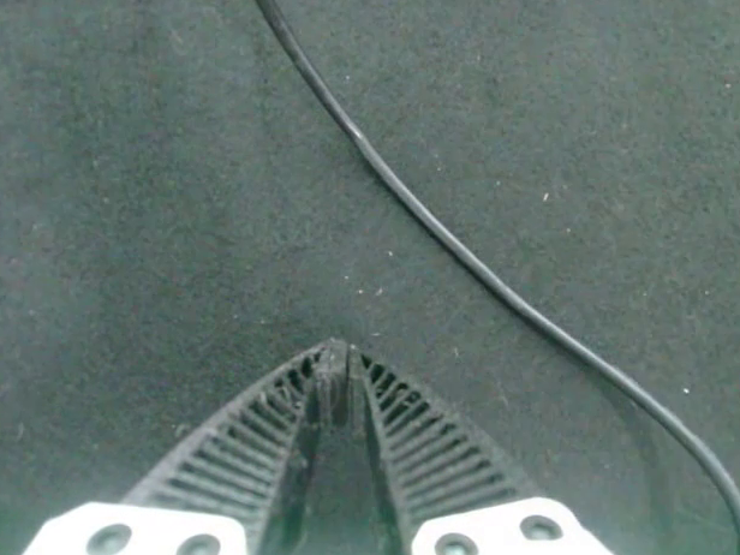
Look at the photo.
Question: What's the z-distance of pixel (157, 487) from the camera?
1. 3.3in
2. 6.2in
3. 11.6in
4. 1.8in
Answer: 1.

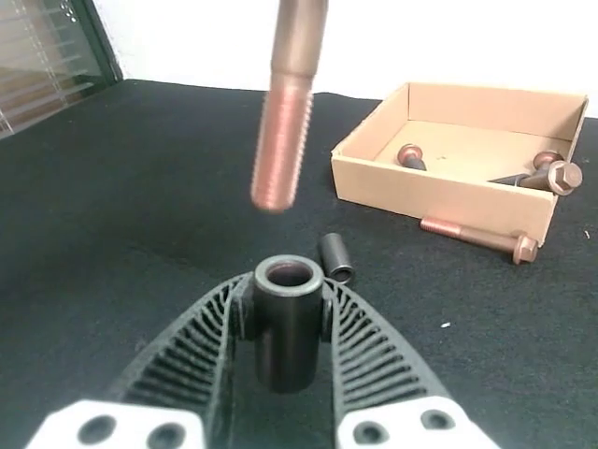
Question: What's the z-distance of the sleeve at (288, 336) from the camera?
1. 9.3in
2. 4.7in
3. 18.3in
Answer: 2.

